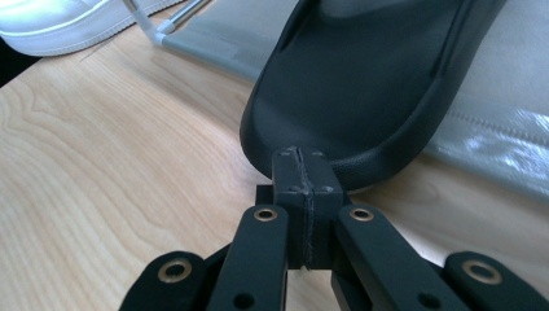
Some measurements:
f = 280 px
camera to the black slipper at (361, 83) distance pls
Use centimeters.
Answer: 12.3 cm.
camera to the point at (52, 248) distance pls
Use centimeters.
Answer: 16.9 cm.
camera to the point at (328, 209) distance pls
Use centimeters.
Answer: 7.7 cm.
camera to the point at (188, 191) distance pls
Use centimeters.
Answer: 16.6 cm.
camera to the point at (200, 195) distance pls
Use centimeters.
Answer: 16.3 cm.
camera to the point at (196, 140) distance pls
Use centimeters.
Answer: 18.7 cm.
